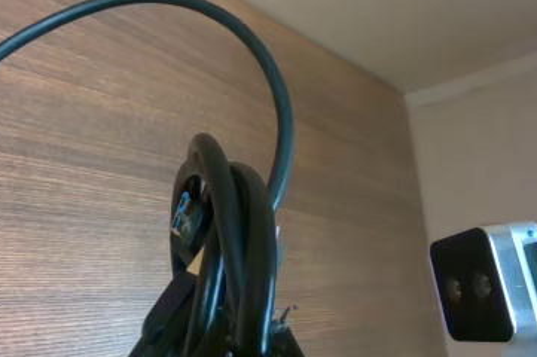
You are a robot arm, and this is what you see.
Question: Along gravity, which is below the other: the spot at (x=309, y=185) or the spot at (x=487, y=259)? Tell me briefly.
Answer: The spot at (x=309, y=185) is lower.

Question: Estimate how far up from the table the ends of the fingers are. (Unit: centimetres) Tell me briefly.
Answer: I'd estimate 26.1 cm.

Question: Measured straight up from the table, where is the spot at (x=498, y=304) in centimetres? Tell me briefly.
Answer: Its height is 27.7 cm.

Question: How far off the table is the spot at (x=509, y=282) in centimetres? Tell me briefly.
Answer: Its height is 28.2 cm.

